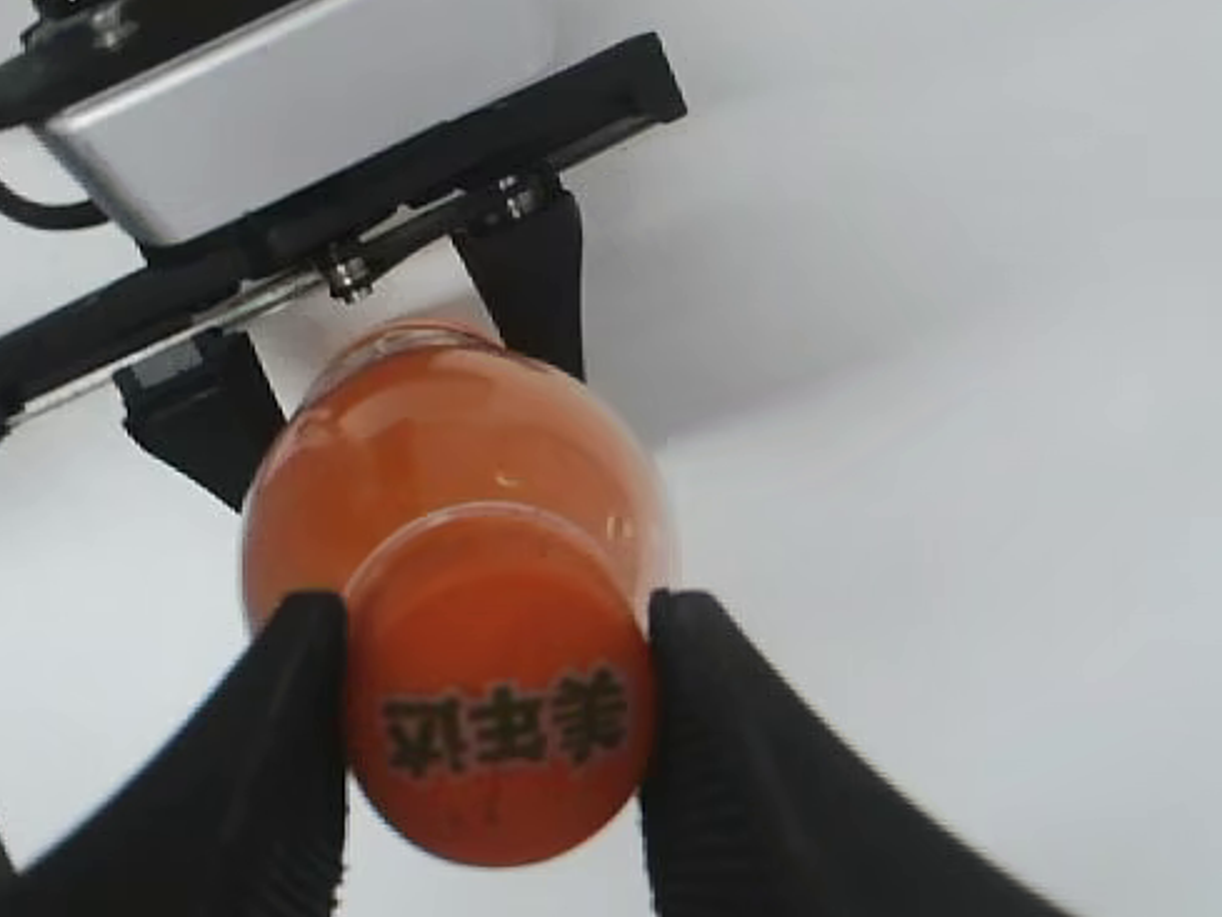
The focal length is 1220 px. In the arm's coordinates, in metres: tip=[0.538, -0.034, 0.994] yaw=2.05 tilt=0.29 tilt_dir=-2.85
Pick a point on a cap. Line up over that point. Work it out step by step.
Cap: at (496, 725)
Going straight down, the gripper lands at: (501, 688)
Error right in the picture ≈ -0.001 m
Error up in the picture ≈ 0.000 m
Picture right, in the arm's axes = (cos(yaw), sin(yaw)) = (cos(2.05), sin(2.05)) = (-0.461, 0.887)
Picture up, in the arm's axes = (-sin(yaw), cos(yaw)) = (-0.887, -0.461)
Move = error right × picture right + error up × picture up = -0.001 × (-0.461, 0.887) + 0.000 × (-0.887, -0.461) = (0.000, -0.001) m
Target = tip + move = (0.538, -0.034) + (0.000, -0.001) = (0.538, -0.035) m
Distance to move = √(0.000² + (-0.001)²) = 0.001 m
Lined up before the move (within 0.02 m)? 0.001 < 0.02, so yes
